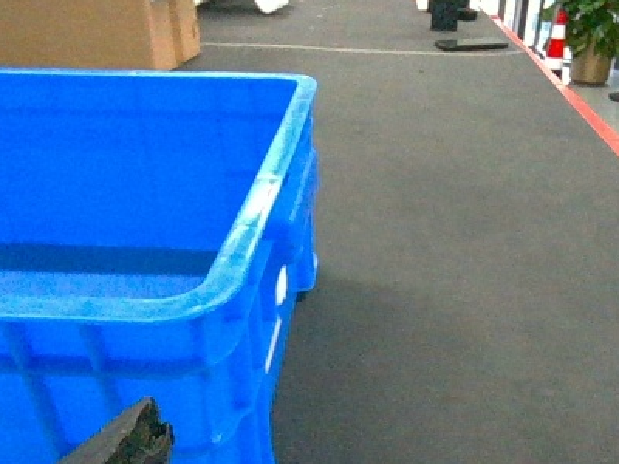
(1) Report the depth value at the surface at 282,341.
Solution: Approximately 17.1 in.
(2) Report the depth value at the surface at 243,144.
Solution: Approximately 20.6 in.
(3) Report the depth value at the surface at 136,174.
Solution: Approximately 21.5 in.
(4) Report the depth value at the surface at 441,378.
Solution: Approximately 17.1 in.
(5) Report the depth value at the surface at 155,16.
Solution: Approximately 47.0 in.
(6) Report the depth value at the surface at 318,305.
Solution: Approximately 20.6 in.
